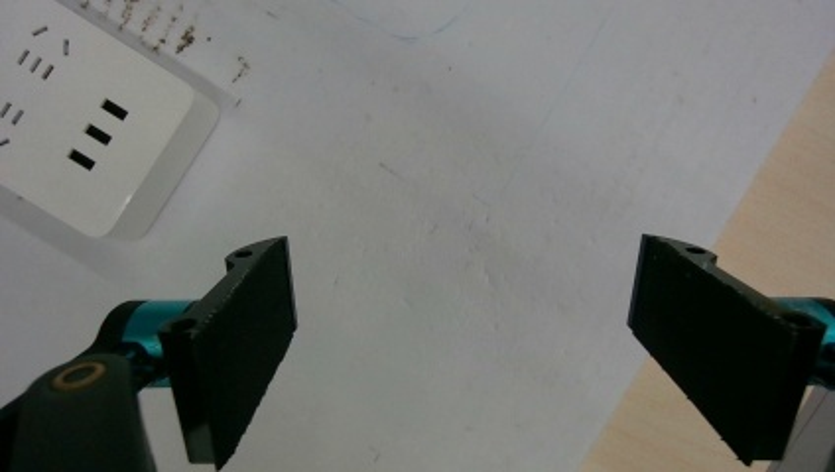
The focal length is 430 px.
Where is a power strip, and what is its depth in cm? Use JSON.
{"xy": [109, 122], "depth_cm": 19.8}
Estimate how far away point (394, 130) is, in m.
0.234
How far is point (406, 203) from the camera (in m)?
0.234
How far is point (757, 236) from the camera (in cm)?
25.0
